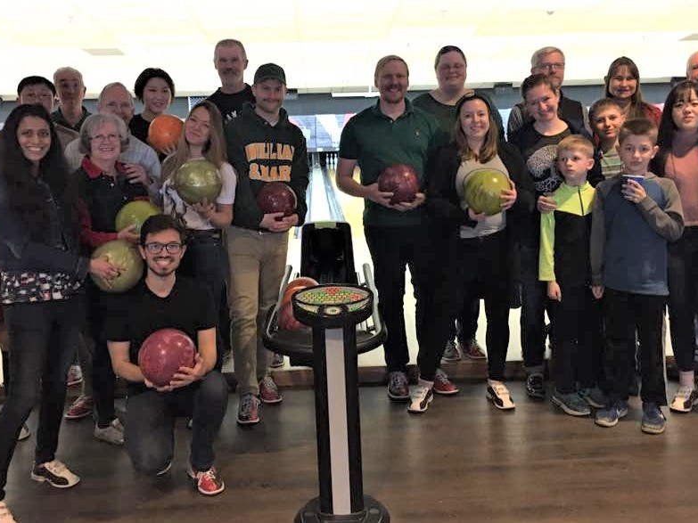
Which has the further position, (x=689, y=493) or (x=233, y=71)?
(x=233, y=71)

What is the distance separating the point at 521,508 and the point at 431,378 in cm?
65

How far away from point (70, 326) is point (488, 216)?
1.22m

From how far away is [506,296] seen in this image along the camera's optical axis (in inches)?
82.5

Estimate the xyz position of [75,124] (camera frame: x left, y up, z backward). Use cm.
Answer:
(106, 53, -246)

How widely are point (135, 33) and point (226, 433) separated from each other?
4526 millimetres

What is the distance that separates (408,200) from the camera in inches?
78.9

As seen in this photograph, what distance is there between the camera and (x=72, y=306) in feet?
5.29

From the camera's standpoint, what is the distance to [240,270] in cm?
206

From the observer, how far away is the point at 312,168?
11481 mm

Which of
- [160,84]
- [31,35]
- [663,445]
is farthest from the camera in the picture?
[31,35]

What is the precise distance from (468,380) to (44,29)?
476 centimetres

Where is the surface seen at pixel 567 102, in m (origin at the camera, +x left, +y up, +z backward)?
(-0.75, 0.55, -2.19)

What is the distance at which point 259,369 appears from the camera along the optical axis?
90.3 inches

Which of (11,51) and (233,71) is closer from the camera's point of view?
(233,71)

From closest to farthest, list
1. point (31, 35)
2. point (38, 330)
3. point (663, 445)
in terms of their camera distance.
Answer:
point (38, 330) → point (663, 445) → point (31, 35)

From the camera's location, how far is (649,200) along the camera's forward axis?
1818mm

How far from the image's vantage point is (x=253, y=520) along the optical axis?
1.56m

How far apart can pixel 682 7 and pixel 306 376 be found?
4.85 metres

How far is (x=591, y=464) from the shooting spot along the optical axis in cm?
178

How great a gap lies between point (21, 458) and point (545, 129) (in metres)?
1.91

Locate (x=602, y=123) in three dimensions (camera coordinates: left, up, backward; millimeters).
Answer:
(-819, 447, -2063)

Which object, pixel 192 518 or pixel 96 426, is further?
pixel 96 426
